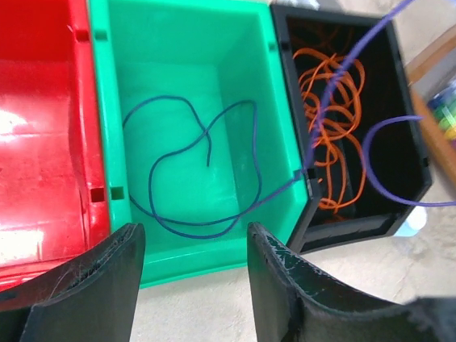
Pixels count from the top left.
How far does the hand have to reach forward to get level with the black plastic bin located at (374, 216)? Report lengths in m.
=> 0.084 meters forward.
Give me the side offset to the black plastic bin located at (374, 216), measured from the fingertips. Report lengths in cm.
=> Roughly 14.2 centimeters to the right for the black plastic bin located at (374, 216).
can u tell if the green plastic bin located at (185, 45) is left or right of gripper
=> Left, judging by the image.
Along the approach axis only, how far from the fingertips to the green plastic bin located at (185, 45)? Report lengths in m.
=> About 0.165 meters.
